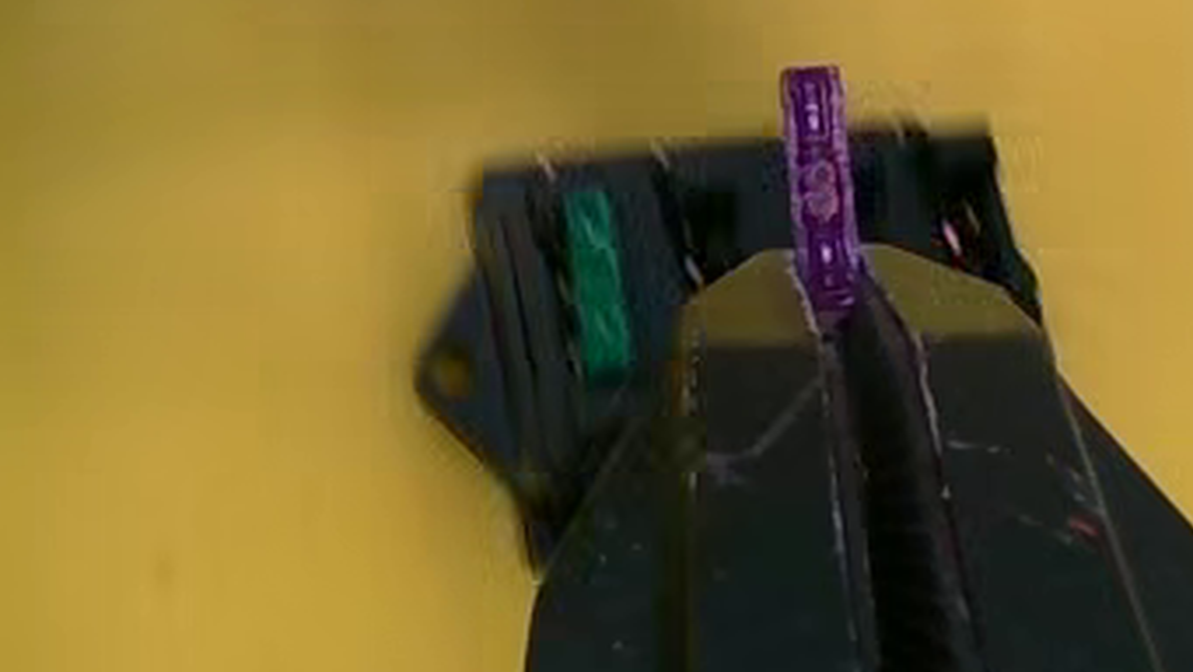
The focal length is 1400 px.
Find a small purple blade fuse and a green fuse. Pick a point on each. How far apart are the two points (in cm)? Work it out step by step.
Small purple blade fuse: pixel (827, 243), depth: about 9.6 cm
Green fuse: pixel (593, 246), depth: about 15.9 cm
Gap across the image: about 2.2 cm
Depth gap = 15.9 - 9.6 = 6.3 cm
Straight-line distance = sqrt(gap across the image^2 + depth gap^2) = sqrt(2.2^2 + 6.3^2) = 6.7 cm
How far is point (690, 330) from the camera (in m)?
0.080
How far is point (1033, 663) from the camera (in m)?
0.060
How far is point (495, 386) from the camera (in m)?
0.169
